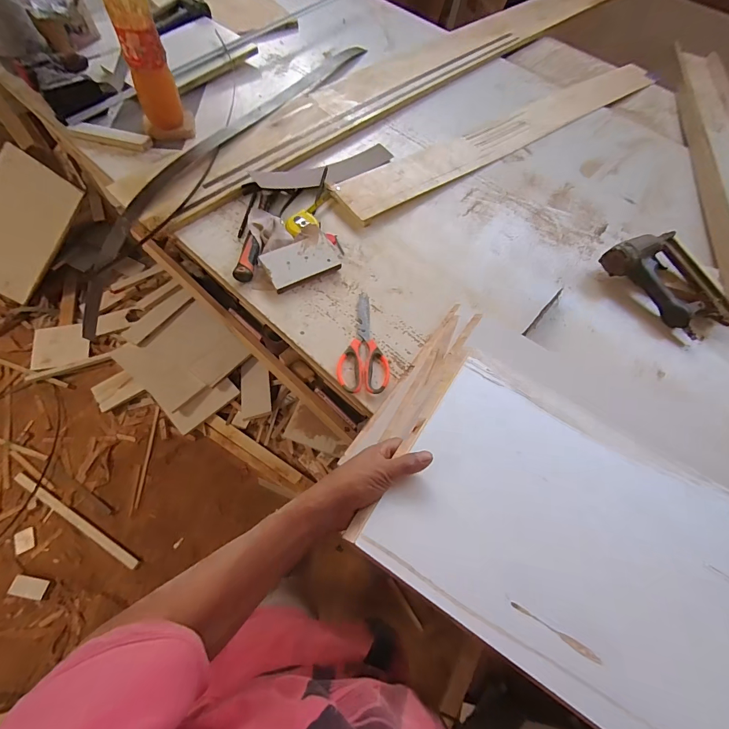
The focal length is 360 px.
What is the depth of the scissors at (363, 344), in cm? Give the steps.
Edge pixels: (369, 297), (340, 385)
Actual size parallel to the image plane ≈ 16.3 cm
Size in pixels = sqrt((369 - 340)^2 + (385 - 297)^2) = 93 px
Distance = focal length * actual size / size in pixels = 360 * 16.3 / 93 = 63.1 cm
